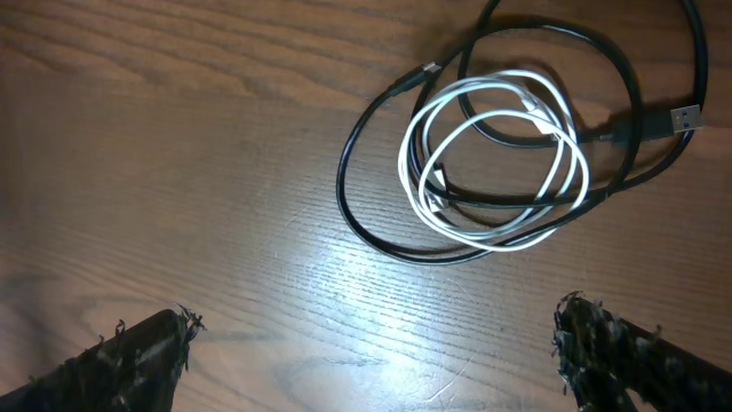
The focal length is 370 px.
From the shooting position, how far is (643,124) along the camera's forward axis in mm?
197

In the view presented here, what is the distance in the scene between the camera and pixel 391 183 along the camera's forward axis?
0.802 feet

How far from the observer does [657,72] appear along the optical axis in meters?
0.196

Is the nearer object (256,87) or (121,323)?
(256,87)

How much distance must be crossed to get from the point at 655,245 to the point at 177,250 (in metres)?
0.332

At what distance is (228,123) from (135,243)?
13.8 cm

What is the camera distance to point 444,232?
0.226 m

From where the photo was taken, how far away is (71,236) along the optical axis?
1.057ft

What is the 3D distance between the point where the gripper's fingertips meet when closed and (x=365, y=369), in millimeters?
209

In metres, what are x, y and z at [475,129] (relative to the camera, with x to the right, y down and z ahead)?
(0.068, -0.045, 0.225)

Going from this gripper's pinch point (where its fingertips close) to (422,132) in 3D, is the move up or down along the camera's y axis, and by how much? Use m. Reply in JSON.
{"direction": "up", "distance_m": 0.079}

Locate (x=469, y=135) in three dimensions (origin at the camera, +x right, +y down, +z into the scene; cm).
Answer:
(6.5, -4.2, 22.6)

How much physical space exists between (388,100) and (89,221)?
274 mm

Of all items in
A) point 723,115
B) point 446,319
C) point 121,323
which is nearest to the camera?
point 723,115

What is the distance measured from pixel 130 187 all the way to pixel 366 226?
19.4cm

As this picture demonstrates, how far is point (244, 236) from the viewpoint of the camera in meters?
0.281

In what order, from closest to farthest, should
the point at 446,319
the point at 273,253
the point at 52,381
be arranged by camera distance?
the point at 52,381 → the point at 446,319 → the point at 273,253

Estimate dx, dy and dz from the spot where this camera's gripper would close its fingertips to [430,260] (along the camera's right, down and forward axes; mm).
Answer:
(46, 3, 154)

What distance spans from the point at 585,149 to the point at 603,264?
7.2cm

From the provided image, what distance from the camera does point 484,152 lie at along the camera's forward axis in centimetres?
22.6

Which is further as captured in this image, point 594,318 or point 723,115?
point 723,115

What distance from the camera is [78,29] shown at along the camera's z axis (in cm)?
27.2

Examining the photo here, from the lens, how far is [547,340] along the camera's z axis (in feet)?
0.801

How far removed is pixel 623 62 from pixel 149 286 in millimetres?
373

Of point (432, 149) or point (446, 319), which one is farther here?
point (446, 319)

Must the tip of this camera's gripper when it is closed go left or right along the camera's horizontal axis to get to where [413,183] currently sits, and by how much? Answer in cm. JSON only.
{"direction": "right", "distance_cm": 3.3}

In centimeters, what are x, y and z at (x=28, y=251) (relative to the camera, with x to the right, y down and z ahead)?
(-30.9, 4.3, 33.9)
